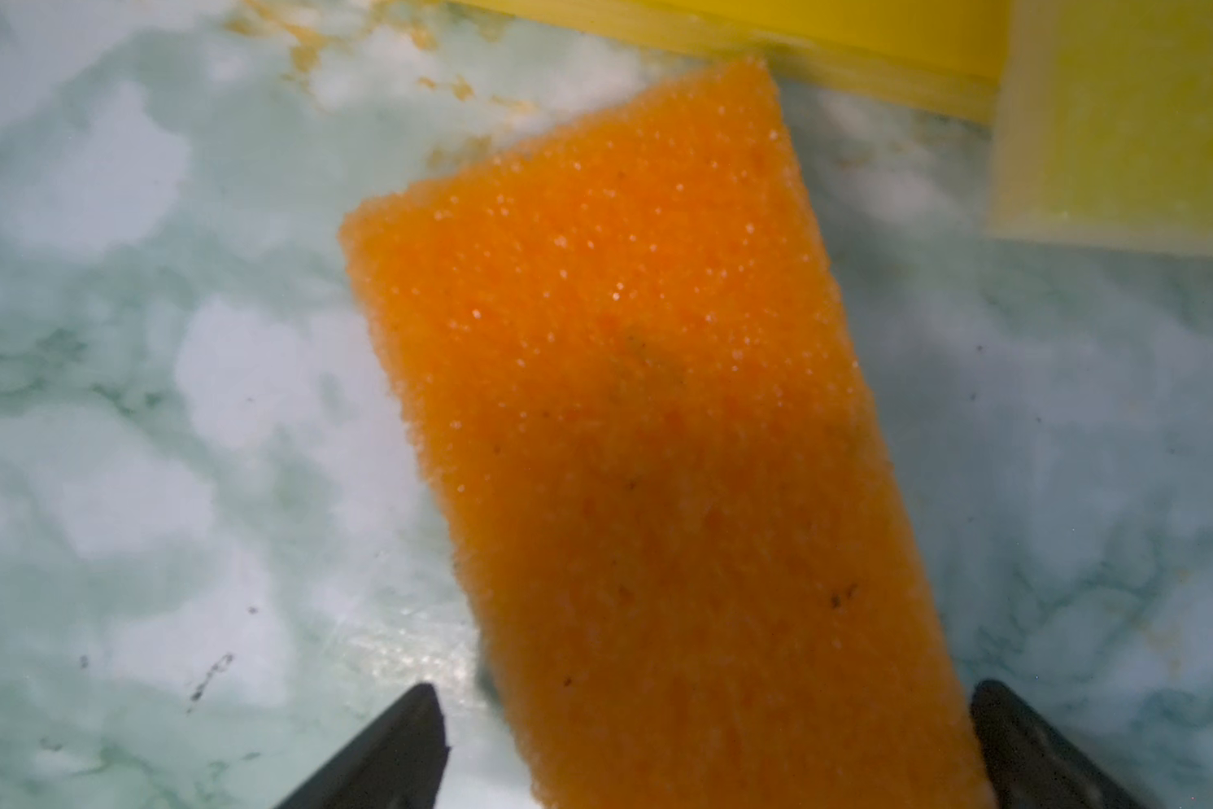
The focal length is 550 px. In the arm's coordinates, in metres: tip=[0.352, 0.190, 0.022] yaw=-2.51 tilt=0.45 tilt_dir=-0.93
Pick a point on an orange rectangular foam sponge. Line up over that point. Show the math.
Orange rectangular foam sponge: pixel (598, 293)
Where the gripper would land: (690, 715)
Gap right in the image ≈ -0.015 m
Gap up in the image ≈ 0.066 m
Image right, in the arm's axes = (cos(yaw), sin(yaw)) = (cos(-2.51), sin(-2.51)) = (-0.807, -0.590)
Image up, in the arm's axes = (-sin(yaw), cos(yaw)) = (0.590, -0.807)
Move = gap right * image right + gap up * image up = -0.015 * (-0.807, -0.590) + 0.066 * (0.590, -0.807) = (0.051, -0.044) m
Target = tip + move = (0.352, 0.190) + (0.051, -0.044) = (0.403, 0.146) m
Distance to move = sqrt(0.051^2 + (-0.044)^2) = 0.067 m
Lined up to begin with (within 0.02 m)? 0.067 >= 0.02, so no
